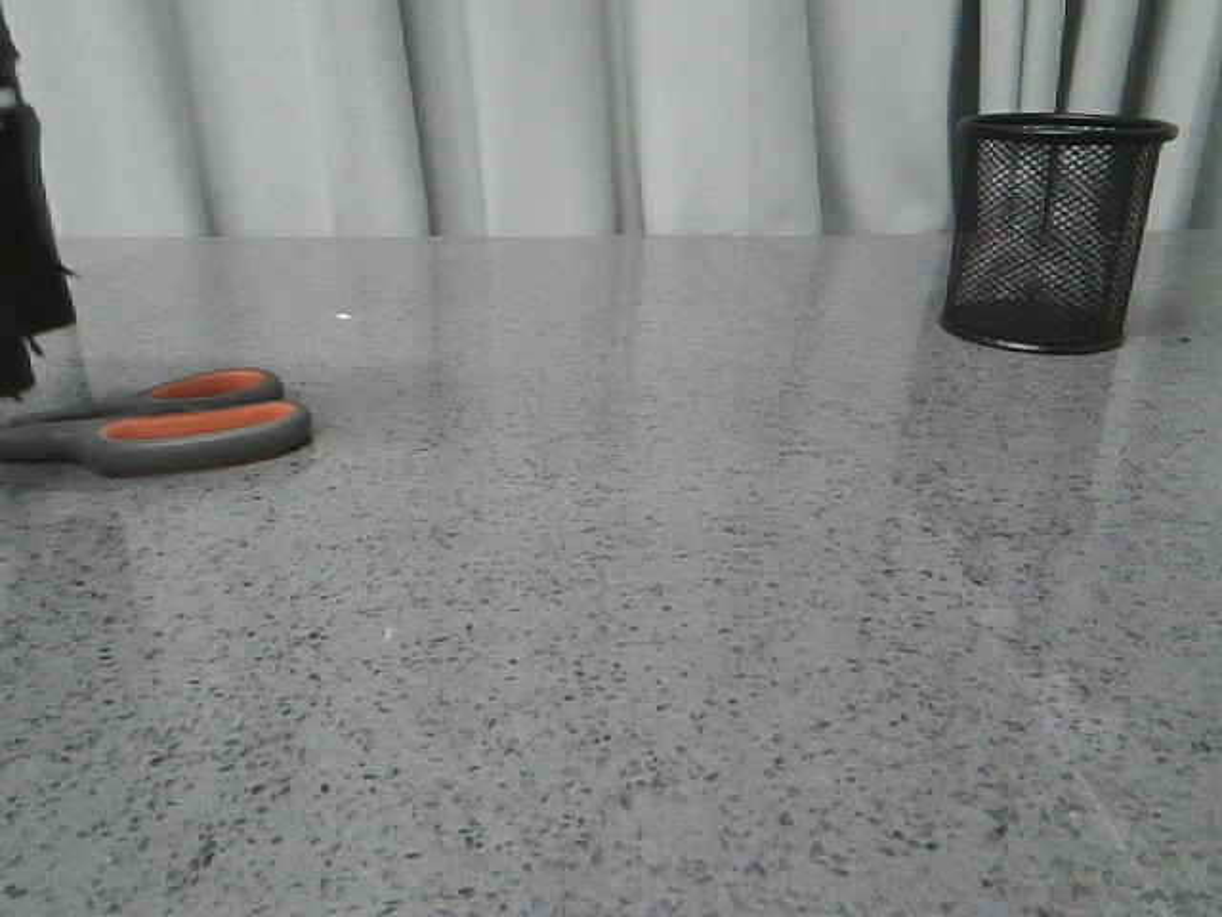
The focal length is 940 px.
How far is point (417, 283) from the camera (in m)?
0.687
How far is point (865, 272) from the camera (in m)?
0.724
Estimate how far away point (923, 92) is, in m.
0.669
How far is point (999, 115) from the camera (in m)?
0.656
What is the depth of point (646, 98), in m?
0.659
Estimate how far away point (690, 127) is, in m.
0.650
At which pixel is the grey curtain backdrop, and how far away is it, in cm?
(327, 117), 63.9 cm
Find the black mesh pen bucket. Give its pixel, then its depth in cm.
(1053, 266), 41.0 cm
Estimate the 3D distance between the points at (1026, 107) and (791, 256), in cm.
19.0
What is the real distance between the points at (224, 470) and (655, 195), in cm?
43.7
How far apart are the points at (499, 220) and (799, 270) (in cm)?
21.9
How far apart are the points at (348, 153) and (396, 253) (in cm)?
7.4
